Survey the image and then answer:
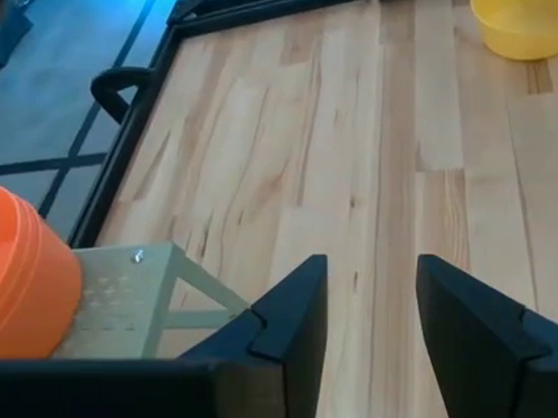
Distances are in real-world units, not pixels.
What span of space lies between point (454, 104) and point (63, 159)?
92.10 inches

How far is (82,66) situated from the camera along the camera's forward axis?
287.8 centimetres

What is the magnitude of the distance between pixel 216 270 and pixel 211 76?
0.303 metres

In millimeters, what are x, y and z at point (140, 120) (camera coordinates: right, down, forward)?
(-186, -121, 608)

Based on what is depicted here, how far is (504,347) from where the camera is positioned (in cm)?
5.9

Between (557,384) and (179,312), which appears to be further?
(179,312)

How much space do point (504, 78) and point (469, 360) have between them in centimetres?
42.2

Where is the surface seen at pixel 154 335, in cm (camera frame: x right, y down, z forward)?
(-7.0, 7.3, 25.7)

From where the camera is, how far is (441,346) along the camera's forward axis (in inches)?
3.34

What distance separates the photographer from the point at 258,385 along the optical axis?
0.049 m

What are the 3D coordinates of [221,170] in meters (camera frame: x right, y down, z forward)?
(-0.064, -0.045, 0.502)

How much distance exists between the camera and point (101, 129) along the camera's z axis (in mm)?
2384

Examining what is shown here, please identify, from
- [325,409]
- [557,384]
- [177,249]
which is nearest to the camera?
[557,384]

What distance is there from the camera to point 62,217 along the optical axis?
2.106 m

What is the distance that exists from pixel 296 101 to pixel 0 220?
0.328 meters

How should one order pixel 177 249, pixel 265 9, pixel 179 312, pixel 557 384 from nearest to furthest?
pixel 557 384
pixel 177 249
pixel 179 312
pixel 265 9

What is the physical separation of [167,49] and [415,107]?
0.412 meters

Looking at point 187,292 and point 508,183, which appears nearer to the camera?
point 508,183

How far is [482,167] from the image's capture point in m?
0.368

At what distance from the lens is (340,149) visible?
448 mm

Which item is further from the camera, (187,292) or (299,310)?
(187,292)

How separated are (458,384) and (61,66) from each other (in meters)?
3.397

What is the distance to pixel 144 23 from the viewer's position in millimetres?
2883
